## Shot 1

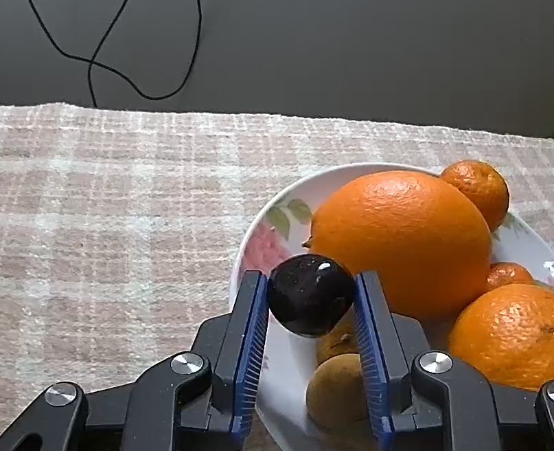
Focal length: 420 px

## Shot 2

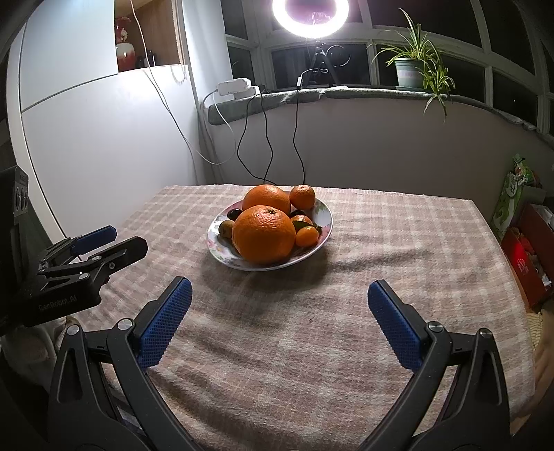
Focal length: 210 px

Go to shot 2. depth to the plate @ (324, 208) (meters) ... 0.308
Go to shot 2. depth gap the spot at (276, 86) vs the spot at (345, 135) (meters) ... 0.659
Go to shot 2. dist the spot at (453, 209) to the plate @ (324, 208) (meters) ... 0.262
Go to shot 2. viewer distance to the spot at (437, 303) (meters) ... 0.173
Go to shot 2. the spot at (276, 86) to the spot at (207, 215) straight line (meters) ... 1.246
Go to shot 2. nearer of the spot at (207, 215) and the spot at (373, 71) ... spot at (207, 215)
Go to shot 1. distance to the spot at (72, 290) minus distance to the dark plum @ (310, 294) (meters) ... 0.057
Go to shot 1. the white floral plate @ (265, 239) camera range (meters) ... 0.173
